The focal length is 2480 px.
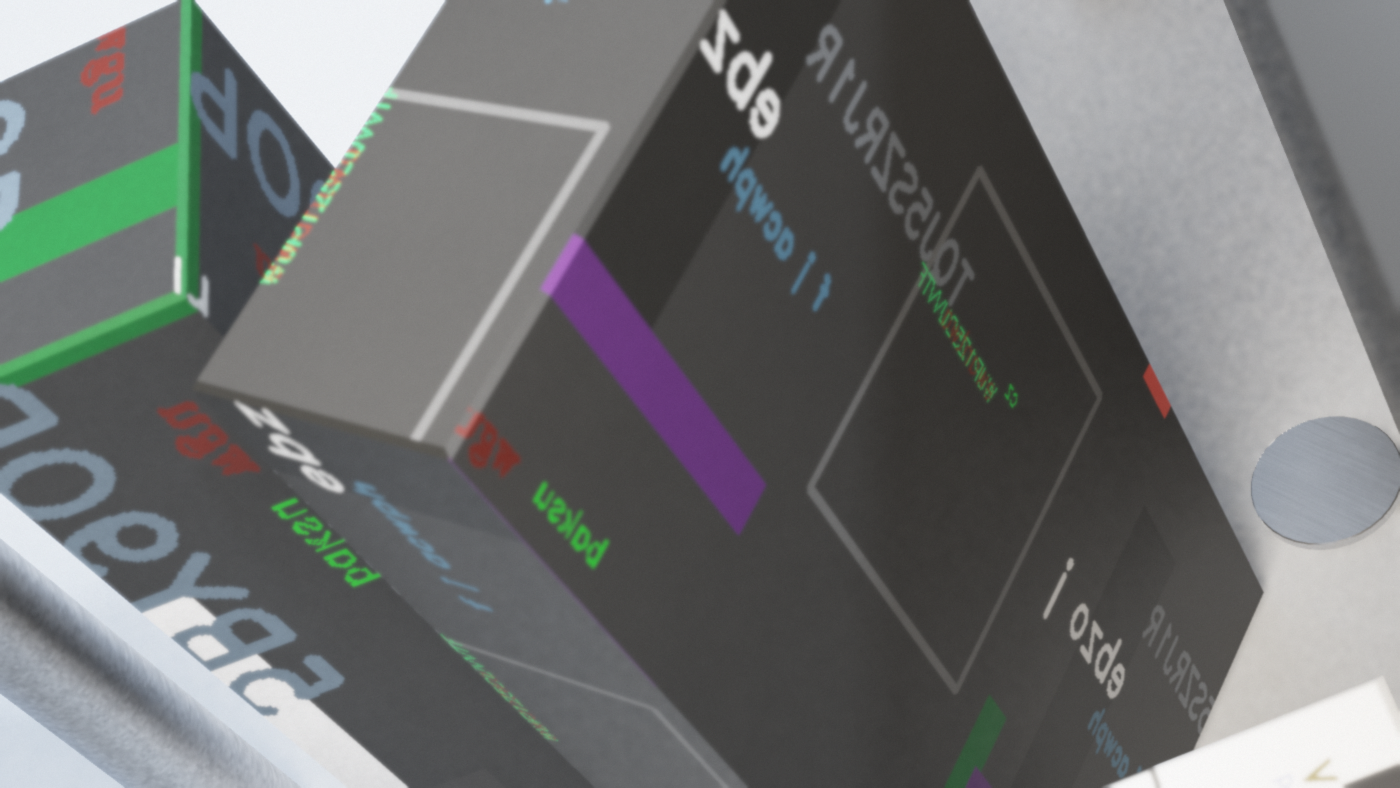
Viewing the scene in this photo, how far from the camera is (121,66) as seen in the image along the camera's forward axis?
28.4 cm

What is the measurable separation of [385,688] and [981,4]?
0.23 m

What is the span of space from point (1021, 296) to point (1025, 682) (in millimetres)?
55

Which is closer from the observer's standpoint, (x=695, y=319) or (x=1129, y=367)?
(x=695, y=319)

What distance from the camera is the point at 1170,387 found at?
1.388ft

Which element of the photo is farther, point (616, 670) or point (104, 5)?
point (104, 5)

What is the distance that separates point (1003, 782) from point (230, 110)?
0.14m

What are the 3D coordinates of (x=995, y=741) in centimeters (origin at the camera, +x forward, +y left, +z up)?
(33.0, -3.9, -4.6)

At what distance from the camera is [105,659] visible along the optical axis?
1.290 feet

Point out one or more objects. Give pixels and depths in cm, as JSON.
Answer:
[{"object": "coin", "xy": [1327, 483], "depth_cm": 39.7}]

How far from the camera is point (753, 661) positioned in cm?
28.0

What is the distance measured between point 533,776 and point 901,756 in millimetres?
54

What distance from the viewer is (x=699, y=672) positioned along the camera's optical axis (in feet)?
0.89

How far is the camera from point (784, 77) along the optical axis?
0.866 ft

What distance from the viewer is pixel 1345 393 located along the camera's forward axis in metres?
0.41

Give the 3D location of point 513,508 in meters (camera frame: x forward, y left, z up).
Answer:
(0.241, 0.018, -0.011)

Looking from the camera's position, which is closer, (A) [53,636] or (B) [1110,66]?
(A) [53,636]

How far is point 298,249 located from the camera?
25.8 centimetres
